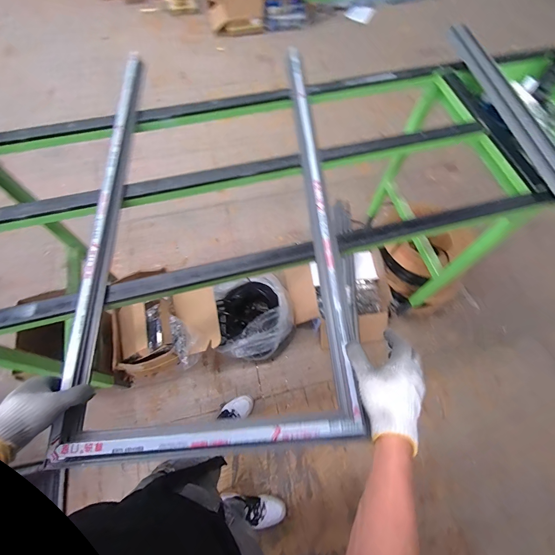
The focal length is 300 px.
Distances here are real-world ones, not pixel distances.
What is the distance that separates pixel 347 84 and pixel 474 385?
4.307 feet

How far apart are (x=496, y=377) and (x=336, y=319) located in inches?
45.08

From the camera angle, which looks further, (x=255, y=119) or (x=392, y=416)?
(x=255, y=119)

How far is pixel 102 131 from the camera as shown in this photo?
2.767ft

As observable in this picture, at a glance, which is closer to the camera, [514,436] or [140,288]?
[140,288]

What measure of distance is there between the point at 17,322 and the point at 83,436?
0.879ft

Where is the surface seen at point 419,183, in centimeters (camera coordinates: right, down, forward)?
(90.6, -59.9, 191.2)

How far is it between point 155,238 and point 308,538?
5.164ft

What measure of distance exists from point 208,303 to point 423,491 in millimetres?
1135

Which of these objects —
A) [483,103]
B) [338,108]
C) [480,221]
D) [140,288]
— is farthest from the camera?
[338,108]

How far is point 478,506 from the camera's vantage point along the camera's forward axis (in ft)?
3.502

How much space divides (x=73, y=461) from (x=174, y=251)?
1.302 m

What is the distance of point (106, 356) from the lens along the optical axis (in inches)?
48.83

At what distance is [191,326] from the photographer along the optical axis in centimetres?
129.7

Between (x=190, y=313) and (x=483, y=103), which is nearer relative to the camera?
(x=483, y=103)

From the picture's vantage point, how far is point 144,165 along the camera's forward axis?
193.2 cm

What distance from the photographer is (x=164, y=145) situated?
75.47 inches

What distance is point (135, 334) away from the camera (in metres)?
1.156

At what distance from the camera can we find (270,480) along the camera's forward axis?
1164 millimetres

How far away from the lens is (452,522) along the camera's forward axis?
1.063 m

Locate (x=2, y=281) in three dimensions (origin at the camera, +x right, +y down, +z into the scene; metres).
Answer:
(-1.396, 0.022, 1.520)

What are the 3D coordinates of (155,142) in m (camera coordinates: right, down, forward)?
(-0.764, -0.842, 1.870)

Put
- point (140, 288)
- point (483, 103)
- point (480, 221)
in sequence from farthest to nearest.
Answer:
1. point (483, 103)
2. point (480, 221)
3. point (140, 288)
